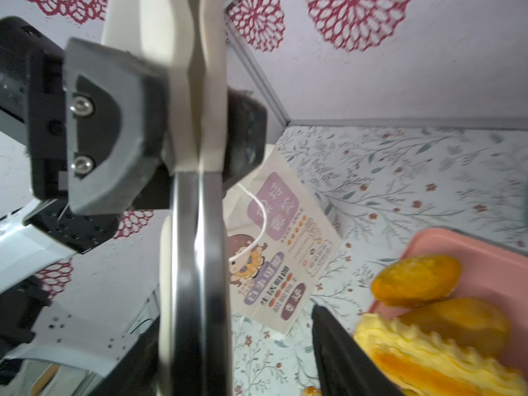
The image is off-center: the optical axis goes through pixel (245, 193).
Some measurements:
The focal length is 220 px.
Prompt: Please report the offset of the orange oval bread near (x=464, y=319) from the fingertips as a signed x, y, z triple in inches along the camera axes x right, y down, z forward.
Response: (10.1, 3.5, 6.4)

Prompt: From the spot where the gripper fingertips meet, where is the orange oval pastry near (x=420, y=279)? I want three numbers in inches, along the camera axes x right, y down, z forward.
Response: (9.4, 2.4, 8.1)

